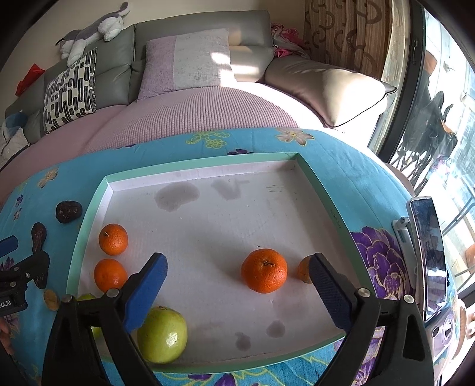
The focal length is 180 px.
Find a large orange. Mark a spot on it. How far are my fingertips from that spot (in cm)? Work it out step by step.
Where the fingertips would meet: pixel (238, 254), depth: about 12.9 cm
Large orange: pixel (263, 270), depth: about 13.4 cm
Ahead = object depth - fingertip depth = 13.4 - 12.9 = 0.5 cm
Right of the fingertips: about 2.0 cm
Down from the fingertips: about 1.5 cm
Distance = sqrt(ahead^2 + right^2 + down^2) = sqrt(0.5^2 + 2.0^2 + 1.5^2) = 2.5 cm
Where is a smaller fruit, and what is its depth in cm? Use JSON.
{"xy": [303, 269], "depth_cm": 14.6}
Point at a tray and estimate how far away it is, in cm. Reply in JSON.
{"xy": [205, 168], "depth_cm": 24.2}
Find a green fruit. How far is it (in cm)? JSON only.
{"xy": [162, 335], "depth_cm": 9.4}
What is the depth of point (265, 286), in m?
0.132
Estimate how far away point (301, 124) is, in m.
0.427
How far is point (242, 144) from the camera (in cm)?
31.1
